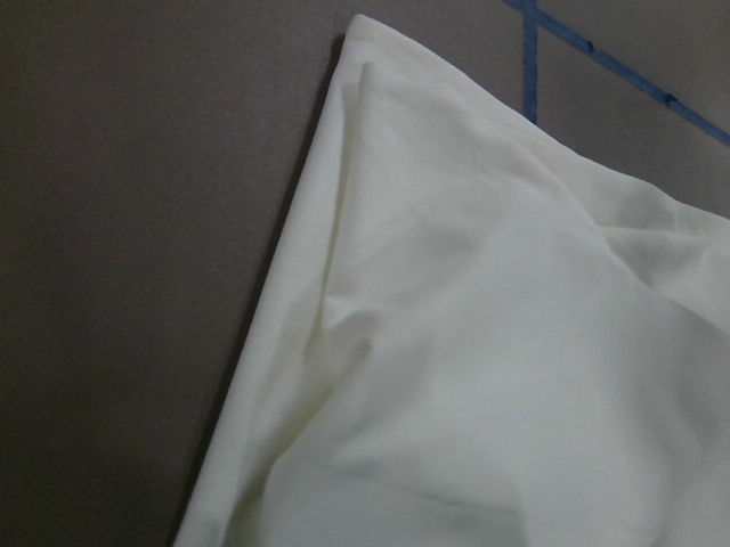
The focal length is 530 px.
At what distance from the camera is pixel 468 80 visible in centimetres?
23.0

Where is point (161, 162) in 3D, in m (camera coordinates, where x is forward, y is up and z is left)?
(0.158, 0.034, 0.061)

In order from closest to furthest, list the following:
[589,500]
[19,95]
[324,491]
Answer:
[19,95], [324,491], [589,500]

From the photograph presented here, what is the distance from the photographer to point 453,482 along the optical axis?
18.8 centimetres

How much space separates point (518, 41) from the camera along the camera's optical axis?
0.26 m

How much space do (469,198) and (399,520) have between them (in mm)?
123

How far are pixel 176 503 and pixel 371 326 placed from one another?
7.8cm

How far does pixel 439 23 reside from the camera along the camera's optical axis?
230mm

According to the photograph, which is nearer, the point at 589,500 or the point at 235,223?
the point at 235,223

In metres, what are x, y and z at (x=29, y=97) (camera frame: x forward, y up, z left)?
(0.142, 0.048, 0.091)

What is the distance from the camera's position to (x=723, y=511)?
0.929 ft

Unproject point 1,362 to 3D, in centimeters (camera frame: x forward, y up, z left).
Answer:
(13.0, -2.1, 8.9)

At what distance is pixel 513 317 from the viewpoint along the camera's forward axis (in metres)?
0.22

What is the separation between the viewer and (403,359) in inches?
7.21

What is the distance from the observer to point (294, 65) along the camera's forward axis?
0.19 m

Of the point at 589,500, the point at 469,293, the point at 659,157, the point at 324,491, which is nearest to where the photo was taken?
the point at 324,491

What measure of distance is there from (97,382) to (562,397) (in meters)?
0.18

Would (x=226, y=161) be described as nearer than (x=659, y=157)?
Yes

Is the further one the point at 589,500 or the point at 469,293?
the point at 589,500

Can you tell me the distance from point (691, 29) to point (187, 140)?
0.37 metres

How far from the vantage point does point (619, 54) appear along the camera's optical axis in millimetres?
308

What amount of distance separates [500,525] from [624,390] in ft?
0.32

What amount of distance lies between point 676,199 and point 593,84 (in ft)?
0.29
